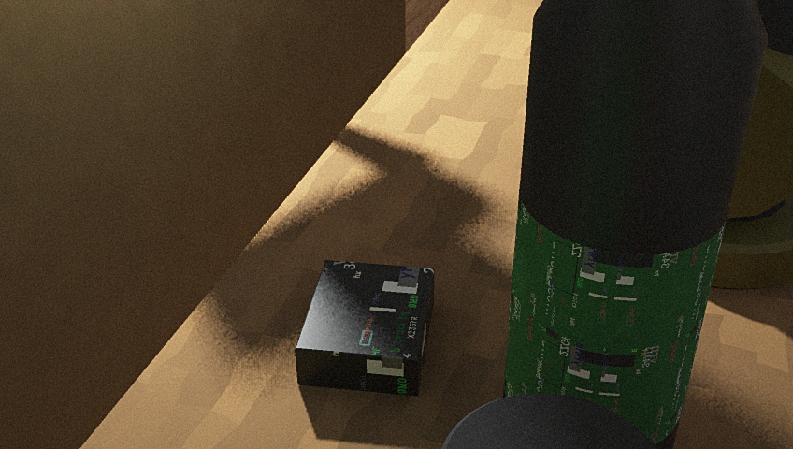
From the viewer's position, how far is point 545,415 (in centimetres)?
34.3

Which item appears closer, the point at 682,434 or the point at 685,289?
the point at 685,289

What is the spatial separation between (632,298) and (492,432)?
8.7 centimetres

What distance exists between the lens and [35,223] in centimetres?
83.5

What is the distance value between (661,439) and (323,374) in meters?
0.18

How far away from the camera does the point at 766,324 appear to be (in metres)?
0.57

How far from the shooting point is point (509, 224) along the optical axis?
0.66m

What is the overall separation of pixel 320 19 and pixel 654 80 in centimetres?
109.0

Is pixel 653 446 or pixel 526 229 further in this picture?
pixel 526 229

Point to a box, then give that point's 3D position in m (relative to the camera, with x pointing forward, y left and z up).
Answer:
(367, 328), at (0.524, 0.017, -0.059)

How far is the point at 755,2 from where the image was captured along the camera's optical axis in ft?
1.11

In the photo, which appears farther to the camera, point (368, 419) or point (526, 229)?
point (368, 419)

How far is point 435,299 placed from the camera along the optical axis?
58.9 cm

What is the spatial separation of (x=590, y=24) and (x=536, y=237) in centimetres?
9.7

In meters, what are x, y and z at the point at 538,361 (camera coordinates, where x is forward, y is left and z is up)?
(0.419, -0.064, -0.062)

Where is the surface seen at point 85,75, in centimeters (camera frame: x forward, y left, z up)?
(86.5, 28.9, 13.9)

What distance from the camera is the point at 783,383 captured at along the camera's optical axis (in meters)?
0.53

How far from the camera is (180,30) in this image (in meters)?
1.01
